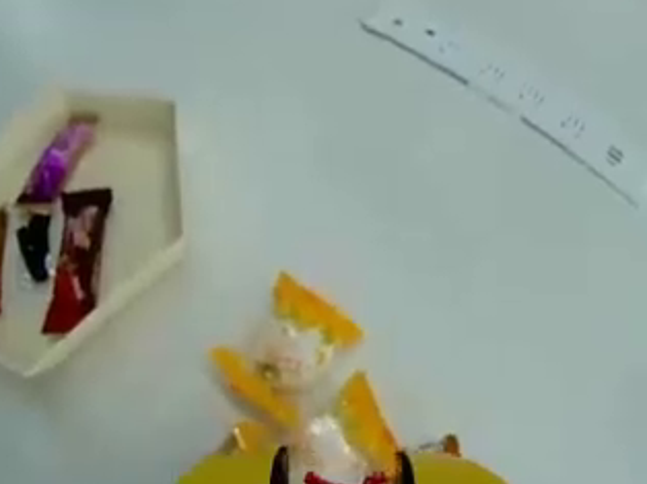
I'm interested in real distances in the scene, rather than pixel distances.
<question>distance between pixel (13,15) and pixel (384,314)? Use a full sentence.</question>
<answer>A straight line from pixel (13,15) to pixel (384,314) would be 26.1 inches long.</answer>
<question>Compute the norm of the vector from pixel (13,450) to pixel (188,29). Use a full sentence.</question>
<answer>Going straight from pixel (13,450) to pixel (188,29) covers 15.2 inches.</answer>
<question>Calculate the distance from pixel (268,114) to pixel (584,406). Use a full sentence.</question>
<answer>Pixel (268,114) and pixel (584,406) sit about 11.3 inches from each other.</answer>
